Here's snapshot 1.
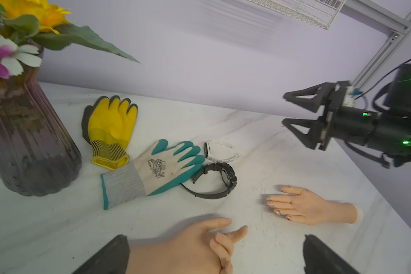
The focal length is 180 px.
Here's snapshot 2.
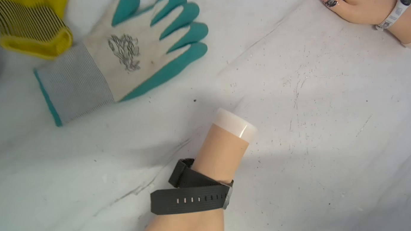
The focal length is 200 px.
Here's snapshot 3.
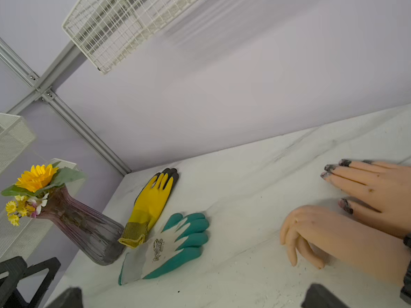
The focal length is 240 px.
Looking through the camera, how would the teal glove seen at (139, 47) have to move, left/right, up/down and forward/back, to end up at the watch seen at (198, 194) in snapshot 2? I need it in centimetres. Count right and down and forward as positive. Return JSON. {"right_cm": 8.0, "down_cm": 16.0, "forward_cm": -6.5}
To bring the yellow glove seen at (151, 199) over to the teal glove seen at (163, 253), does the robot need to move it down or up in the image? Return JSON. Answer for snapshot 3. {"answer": "down"}
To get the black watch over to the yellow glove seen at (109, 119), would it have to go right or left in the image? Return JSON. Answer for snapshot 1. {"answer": "left"}
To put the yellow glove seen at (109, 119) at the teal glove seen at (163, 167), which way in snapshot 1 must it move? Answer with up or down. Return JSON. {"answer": "down"}
